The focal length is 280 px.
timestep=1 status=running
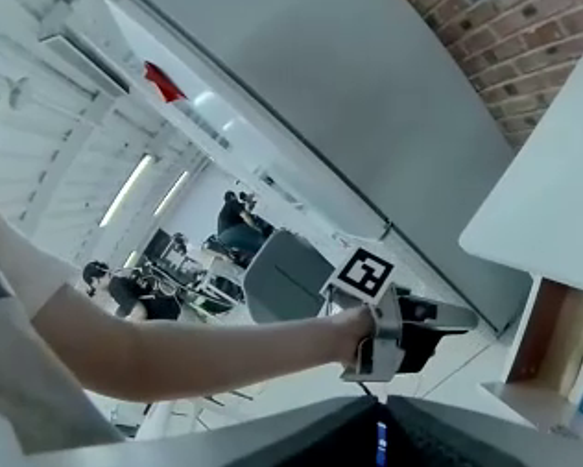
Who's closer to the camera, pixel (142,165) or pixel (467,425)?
pixel (467,425)
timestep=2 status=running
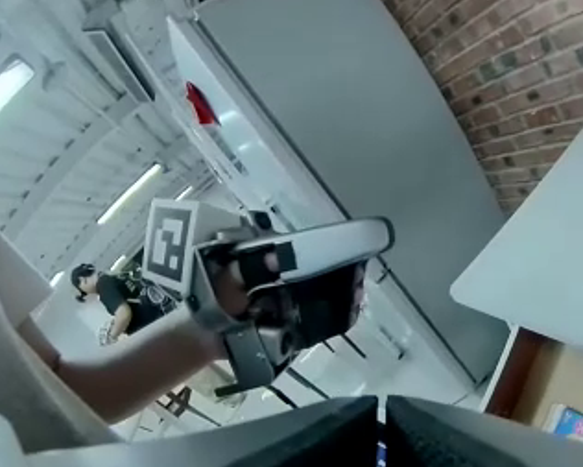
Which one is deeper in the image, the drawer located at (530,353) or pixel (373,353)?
pixel (373,353)
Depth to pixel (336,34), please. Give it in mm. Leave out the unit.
685
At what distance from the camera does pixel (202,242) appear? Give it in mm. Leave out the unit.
207
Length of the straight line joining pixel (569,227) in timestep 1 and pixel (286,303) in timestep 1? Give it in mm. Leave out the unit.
1169
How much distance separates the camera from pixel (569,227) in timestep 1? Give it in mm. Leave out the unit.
190
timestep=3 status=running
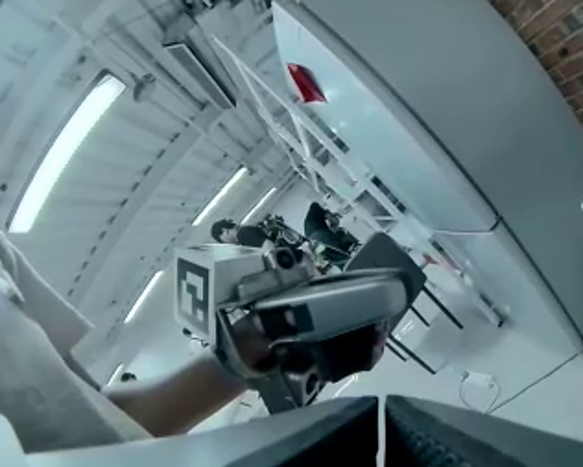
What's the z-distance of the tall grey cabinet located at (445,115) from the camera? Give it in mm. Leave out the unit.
631
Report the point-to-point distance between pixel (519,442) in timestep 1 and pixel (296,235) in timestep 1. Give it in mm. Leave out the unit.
1301
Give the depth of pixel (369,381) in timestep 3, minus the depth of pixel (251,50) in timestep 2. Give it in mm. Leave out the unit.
1171
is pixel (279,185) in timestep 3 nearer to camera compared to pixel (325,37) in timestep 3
no
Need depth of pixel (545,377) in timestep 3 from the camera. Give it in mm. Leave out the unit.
683
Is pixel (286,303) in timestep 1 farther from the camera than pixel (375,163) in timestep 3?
yes
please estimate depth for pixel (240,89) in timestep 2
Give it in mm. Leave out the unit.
653
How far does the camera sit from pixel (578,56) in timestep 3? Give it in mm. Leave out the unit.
485
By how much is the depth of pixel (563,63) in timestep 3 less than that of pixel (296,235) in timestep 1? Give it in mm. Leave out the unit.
797
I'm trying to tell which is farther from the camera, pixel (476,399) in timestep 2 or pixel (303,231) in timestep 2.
pixel (476,399) in timestep 2
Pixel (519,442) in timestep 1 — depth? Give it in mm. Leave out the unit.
46
